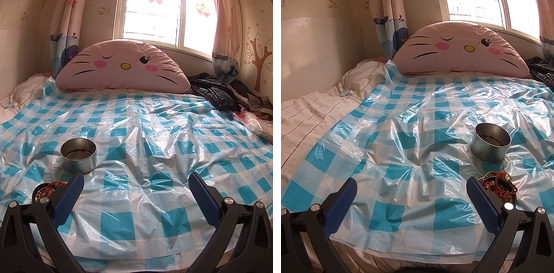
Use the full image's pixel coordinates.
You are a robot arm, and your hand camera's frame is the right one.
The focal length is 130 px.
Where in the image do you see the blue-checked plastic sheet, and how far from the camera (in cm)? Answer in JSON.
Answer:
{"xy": [402, 135], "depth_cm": 37.3}

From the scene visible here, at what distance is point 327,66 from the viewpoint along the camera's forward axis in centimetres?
62.8

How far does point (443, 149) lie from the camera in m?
0.313

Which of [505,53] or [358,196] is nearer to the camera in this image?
[358,196]

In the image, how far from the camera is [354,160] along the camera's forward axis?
0.283 m

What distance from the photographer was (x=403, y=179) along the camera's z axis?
255 mm

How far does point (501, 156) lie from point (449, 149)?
4.99 inches

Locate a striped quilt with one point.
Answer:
(291, 126)

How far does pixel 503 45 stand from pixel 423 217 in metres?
1.169

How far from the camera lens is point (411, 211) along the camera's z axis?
195 millimetres

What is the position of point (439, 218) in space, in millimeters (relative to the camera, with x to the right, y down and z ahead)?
(33, 116, 165)

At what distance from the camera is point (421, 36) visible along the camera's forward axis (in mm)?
775

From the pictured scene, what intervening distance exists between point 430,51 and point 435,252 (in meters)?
0.999

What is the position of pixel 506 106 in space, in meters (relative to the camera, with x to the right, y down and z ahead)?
(0.355, -0.122, 0.441)

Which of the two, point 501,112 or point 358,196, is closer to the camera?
point 358,196

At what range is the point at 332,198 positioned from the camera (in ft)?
0.233

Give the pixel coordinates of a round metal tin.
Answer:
(491, 142)

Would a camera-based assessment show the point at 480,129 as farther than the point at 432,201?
Yes

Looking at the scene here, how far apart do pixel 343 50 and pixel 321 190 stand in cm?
101.3

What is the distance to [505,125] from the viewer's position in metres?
0.359
